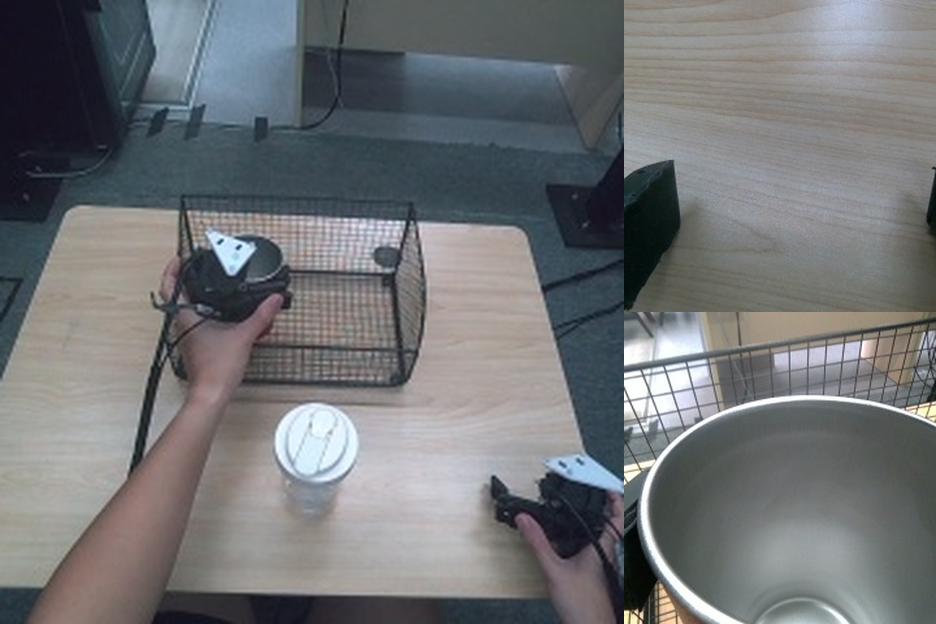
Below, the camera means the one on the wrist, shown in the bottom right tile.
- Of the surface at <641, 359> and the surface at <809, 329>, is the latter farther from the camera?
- no
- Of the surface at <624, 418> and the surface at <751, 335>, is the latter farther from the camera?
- no
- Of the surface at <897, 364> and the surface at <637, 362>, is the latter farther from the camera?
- yes
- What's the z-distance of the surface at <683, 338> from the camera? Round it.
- Somewhere near 2.5 m.
